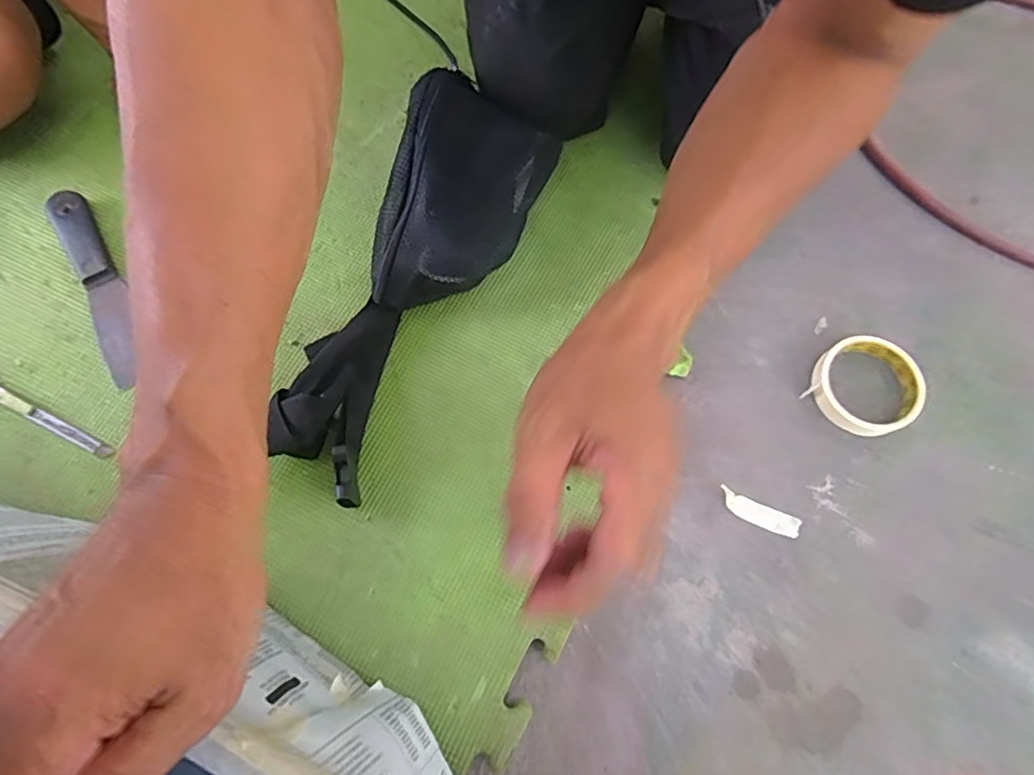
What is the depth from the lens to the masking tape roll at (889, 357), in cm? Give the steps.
Edges: (800, 395), (926, 394)
Physical size across the line of sight ≈ 11.0 cm
Apparent size = √((926 − 800)² + (395 − 394)²) = 126 px
Focal length ≈ 570 px
Distance = focal length × physical size / apparent size = 570 × 11.0 / 126 = 49.8 cm
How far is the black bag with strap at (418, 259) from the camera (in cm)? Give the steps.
Edges: (523, 123), (337, 503)
Physical size across the line of sight ≈ 34.2 cm
Apparent size = √((523 − 337)² + (503 − 123)²) = 423 px
Distance = focal length × physical size / apparent size = 570 × 34.2 / 423 = 46.1 cm
